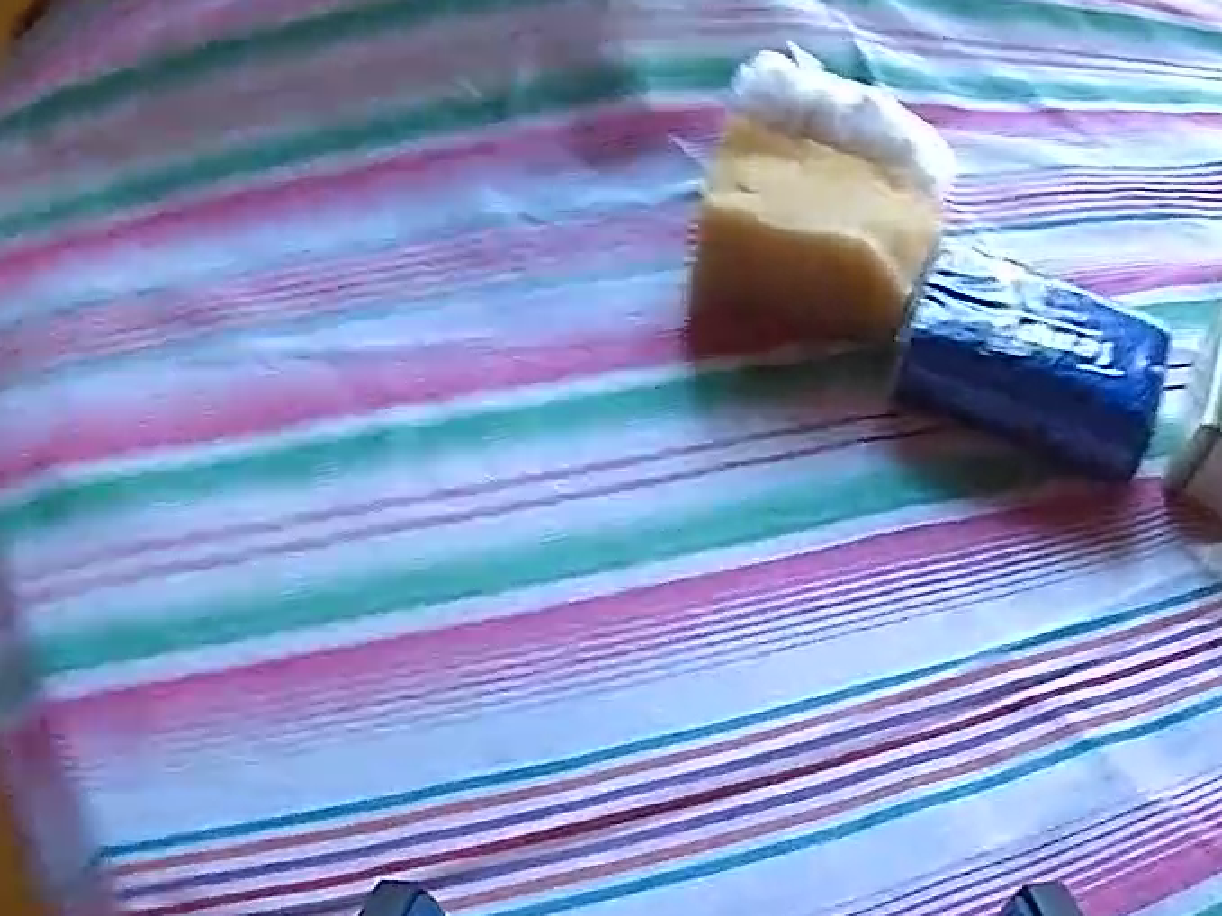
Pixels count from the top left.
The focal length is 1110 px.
Query: Width across the yellow sponge block seen at (816, 238), please.
Result: 6.3 cm
Query: Tell me how far it is between the striped cloth seen at (366, 538) and the yellow sponge block seen at (816, 238).
Result: 14.6 cm
